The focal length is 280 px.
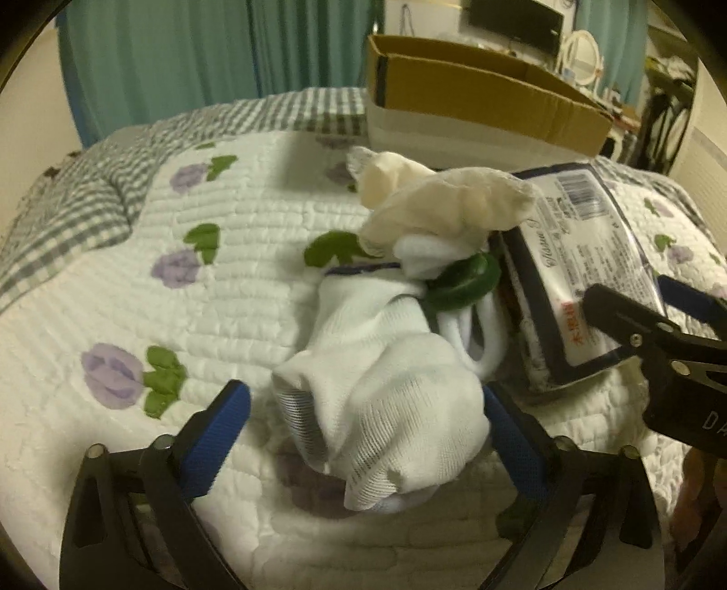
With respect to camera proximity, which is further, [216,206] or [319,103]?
[319,103]

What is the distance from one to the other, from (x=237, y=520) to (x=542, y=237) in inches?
7.74

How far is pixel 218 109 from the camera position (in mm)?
350

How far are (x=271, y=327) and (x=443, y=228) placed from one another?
0.335 ft

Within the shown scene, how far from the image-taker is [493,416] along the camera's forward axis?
87 mm

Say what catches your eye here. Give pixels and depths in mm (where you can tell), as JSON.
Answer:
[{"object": "white sock", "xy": [385, 395], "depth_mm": 83}, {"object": "grey checked blanket", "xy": [67, 205]}, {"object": "crumpled cream cloth", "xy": [435, 205], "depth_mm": 104}, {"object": "green ring", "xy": [464, 283]}]

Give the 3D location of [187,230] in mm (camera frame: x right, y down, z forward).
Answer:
(-139, -61, 190)

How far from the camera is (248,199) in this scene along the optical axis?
198 millimetres

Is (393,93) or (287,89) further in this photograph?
(287,89)

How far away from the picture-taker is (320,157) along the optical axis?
238 mm

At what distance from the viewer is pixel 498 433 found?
0.268ft

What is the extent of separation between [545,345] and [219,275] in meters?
0.191

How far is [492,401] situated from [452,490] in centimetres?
5.0

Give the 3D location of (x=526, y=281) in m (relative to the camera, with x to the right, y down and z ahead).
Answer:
(0.077, -0.011, 0.114)

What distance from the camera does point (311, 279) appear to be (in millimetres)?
168

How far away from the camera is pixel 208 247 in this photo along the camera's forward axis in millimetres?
181

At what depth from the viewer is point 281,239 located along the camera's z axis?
7.16 inches

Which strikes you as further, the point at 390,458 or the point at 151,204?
the point at 151,204
